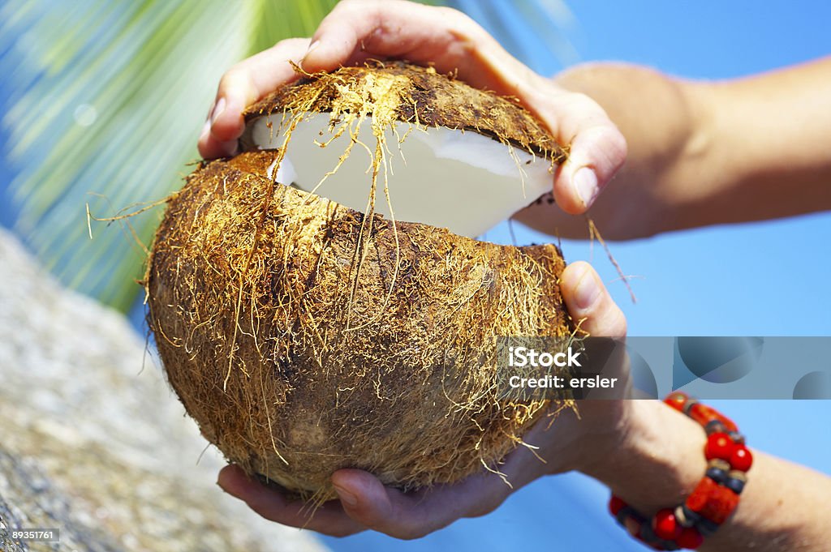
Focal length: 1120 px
**Checking: how far is the beaded bracelet near x=703, y=494 from my camera right now? (Unit: centimetres) Format: JSON**
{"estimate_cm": 36.5}

**The coconut near x=356, y=283 width? (Unit: centimetres) Format: JSON**
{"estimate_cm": 11.4}

**I'm about to grab the red bead near x=712, y=501. How wide is it? (Unit: centimetres) Format: JSON**
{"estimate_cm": 1.5}

**How far does the red bead near x=712, y=501 lie from the point of view of this shot? (Unit: centimetres) Format: JSON**
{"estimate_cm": 36.3}

**What's the 3D distance the red bead near x=712, y=501 to the beaded bracelet near x=703, y=494? (Unit: centimetres) Format: JSON**
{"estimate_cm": 0.4}

